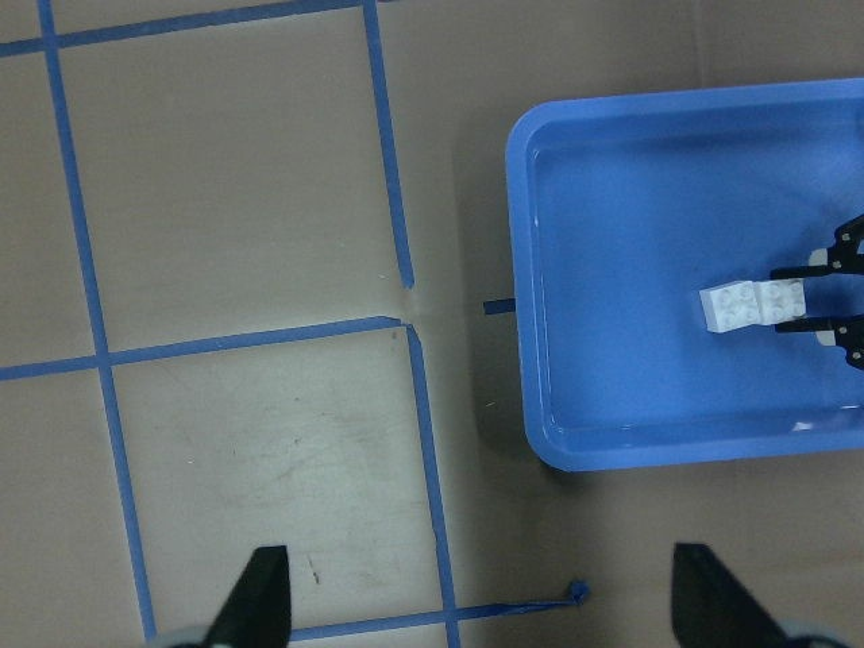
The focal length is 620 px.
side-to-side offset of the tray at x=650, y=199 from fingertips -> 149 millimeters to the right
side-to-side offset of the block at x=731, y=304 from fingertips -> 204 millimeters to the right
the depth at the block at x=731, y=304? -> 458 millimeters
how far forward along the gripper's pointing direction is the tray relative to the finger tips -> 325 millimeters
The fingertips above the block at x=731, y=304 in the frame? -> no
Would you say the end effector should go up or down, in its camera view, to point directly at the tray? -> up
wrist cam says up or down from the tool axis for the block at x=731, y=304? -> up
